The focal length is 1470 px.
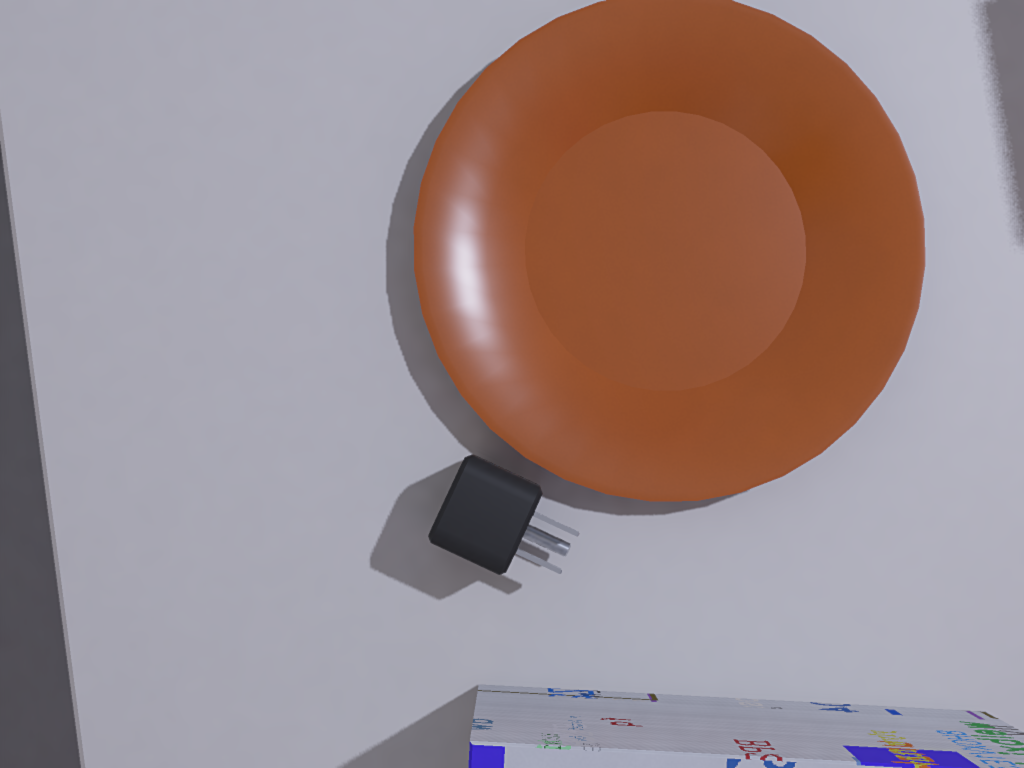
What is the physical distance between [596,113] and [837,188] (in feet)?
0.27

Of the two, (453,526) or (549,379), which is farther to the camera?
(549,379)

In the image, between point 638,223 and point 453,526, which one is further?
point 638,223

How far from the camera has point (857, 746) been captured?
404mm

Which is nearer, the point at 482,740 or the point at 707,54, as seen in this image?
the point at 482,740

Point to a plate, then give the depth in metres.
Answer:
(669,247), 0.480 metres

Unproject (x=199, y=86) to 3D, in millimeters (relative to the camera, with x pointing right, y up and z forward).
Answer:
(-104, 99, 487)

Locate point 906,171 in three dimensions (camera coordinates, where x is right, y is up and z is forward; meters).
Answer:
(0.126, 0.068, 0.469)

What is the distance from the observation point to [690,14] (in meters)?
0.47

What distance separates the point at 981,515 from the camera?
48.0 cm

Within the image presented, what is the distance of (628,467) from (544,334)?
0.169 ft

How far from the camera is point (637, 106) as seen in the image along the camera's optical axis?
481mm

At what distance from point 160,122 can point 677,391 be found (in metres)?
0.19

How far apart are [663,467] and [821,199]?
10.2 centimetres

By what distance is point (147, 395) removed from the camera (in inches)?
18.99

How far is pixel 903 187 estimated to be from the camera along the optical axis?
0.47 m

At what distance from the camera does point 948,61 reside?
48.7cm

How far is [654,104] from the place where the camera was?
0.48 metres
